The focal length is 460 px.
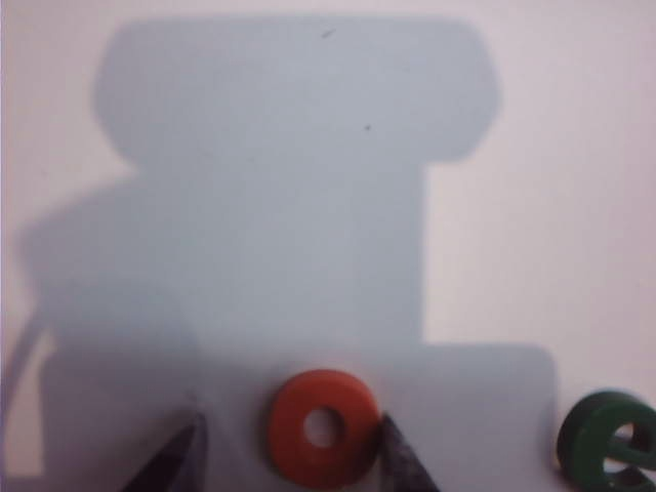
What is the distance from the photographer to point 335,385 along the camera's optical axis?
0.096m

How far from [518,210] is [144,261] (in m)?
0.079

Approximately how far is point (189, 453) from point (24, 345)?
1.74 inches

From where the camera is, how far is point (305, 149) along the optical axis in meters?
0.096

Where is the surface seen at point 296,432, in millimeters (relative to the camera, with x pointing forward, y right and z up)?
(96, -8, -38)

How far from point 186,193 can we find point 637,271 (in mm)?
97

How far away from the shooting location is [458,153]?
97 millimetres

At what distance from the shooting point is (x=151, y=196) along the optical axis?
9.6 centimetres

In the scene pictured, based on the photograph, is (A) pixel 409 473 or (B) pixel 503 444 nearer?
(A) pixel 409 473

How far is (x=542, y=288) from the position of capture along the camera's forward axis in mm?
100

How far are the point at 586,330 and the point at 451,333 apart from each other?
1.16 inches

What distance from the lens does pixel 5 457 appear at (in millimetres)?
100

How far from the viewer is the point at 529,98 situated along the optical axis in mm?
97

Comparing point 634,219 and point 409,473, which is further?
point 634,219

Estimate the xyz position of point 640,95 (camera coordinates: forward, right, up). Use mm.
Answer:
(97, 64, 31)

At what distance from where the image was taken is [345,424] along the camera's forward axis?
9.7 cm
